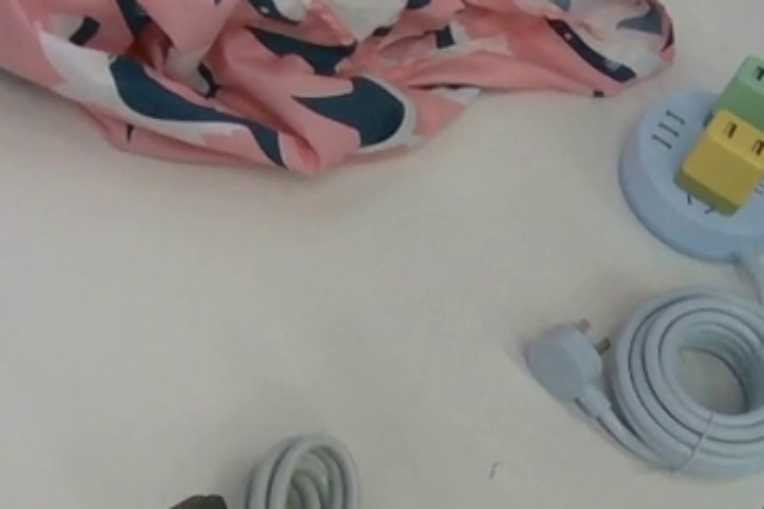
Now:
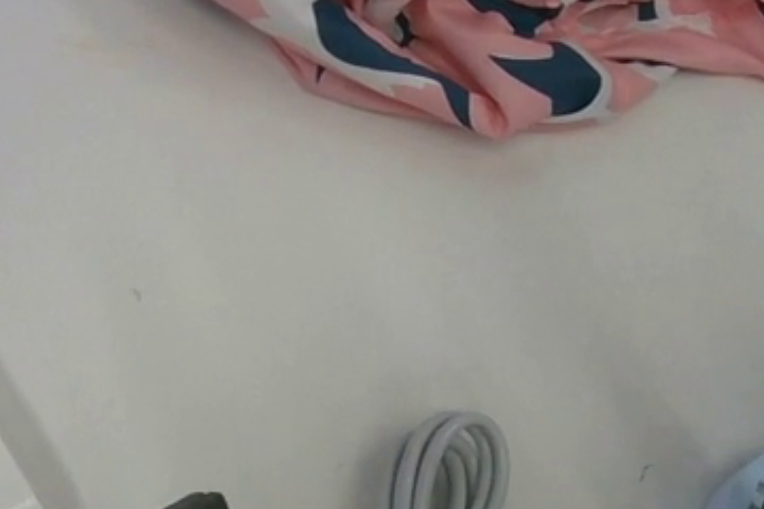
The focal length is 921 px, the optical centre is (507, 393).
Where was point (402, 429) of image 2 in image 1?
[249, 460]
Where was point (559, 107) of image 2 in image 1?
[367, 137]
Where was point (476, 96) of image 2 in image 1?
[285, 136]
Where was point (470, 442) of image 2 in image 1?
[318, 463]
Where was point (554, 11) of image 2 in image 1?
[350, 48]
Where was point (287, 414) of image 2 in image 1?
[135, 463]
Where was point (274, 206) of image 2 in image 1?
[99, 264]
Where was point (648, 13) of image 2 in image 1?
[446, 40]
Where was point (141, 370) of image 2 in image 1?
out of view
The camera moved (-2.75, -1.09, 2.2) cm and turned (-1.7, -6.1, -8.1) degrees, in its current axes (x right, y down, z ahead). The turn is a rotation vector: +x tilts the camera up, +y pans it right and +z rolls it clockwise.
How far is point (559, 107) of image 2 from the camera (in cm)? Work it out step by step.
Match in image 1: (367, 137)
Lens distortion: small
Corrected for the turn = (367, 137) rotated by (1.7, 6.1, 8.1) degrees = (504, 99)
Parallax in x = 504 − 559 = -55 px
Pixels from centre = 504 − 507 = -3 px
Depth = (focal length × move right − pixels from centre × move ahead) ÷ parallax = (921 × (-2.75) − (-3) × 2.2) ÷ (-55) = (-2532.75 − (-6.6)) ÷ (-55) = -2526.15 ÷ (-55) = 45.9 cm
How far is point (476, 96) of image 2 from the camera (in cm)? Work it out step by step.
Match in image 1: (285, 136)
Lens distortion: small
Corrected for the turn = (285, 136) rotated by (1.7, 6.1, 8.1) degrees = (424, 89)
Parallax in x = 424 − 476 = -52 px
Pixels from centre = 424 − 507 = -83 px
Depth = (focal length × move right − pixels from centre × move ahead) ÷ parallax = (921 × (-2.75) − (-83) × 2.2) ÷ (-52) = (-2532.75 − (-182.6)) ÷ (-52) = -2350.15 ÷ (-52) = 45.2 cm
